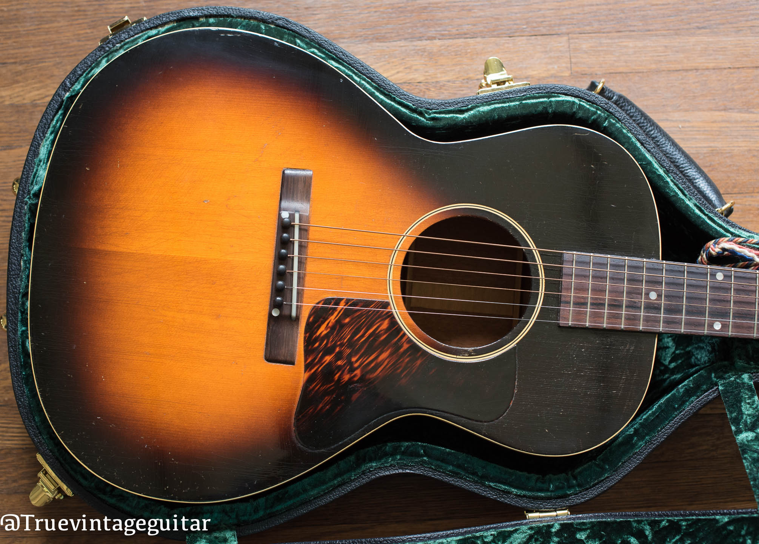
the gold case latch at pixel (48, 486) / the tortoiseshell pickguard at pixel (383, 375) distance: 27.2 centimetres
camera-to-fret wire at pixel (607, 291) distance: 43.4 centimetres
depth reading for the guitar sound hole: 49.1 centimetres
